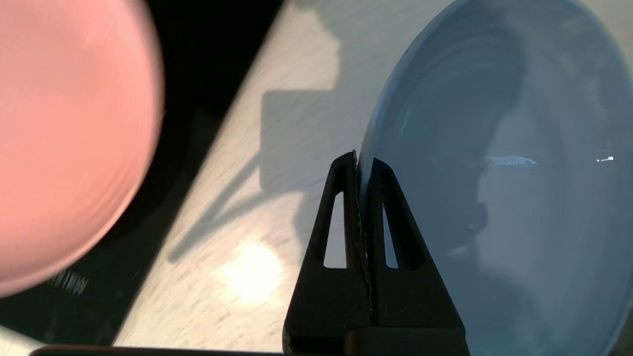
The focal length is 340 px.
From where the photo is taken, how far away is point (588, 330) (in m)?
0.183

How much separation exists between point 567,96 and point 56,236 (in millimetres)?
287

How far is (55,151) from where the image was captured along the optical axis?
179 mm

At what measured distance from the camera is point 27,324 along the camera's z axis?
0.666 feet

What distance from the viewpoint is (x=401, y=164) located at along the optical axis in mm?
161

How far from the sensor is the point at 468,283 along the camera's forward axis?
0.604 feet

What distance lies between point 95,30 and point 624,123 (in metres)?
0.299

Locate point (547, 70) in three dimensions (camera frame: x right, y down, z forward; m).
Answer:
(0.125, -0.058, 0.179)

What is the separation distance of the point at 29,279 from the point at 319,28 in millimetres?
208

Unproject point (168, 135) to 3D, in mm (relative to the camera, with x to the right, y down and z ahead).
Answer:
(-90, -26, 207)

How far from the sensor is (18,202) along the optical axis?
176mm

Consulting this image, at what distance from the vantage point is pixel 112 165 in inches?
6.96

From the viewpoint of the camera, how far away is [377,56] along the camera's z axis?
0.699ft

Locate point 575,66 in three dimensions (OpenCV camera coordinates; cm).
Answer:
(14.2, -6.1, 18.0)

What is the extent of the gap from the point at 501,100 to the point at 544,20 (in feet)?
0.140

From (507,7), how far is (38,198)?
25.4 centimetres

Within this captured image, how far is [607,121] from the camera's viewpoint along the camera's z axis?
192 millimetres

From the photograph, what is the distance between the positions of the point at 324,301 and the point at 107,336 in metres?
0.198
